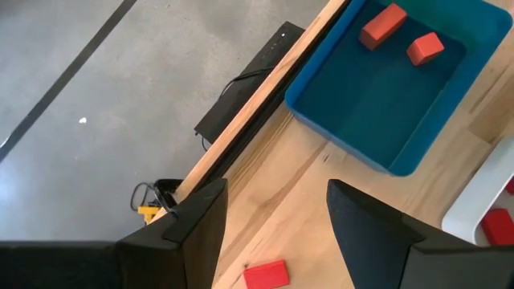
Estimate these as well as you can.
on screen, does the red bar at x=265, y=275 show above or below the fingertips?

below

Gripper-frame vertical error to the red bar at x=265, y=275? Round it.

down 0.24 m

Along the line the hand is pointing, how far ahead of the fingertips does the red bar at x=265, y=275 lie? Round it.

0.19 m

